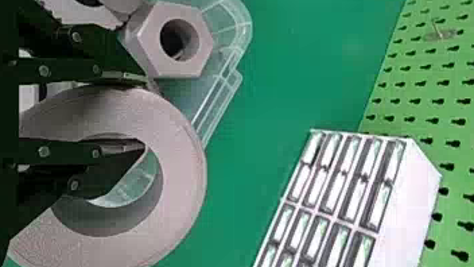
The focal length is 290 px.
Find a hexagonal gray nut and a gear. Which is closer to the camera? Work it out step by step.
Hexagonal gray nut: at (168, 33), depth ≈ 39.9 cm
Gear: at (73, 12), depth ≈ 32.1 cm
Compare the depths: 32.1 < 39.9
Answer: gear
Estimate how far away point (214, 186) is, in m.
0.504
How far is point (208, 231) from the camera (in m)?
0.498
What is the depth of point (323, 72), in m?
0.670
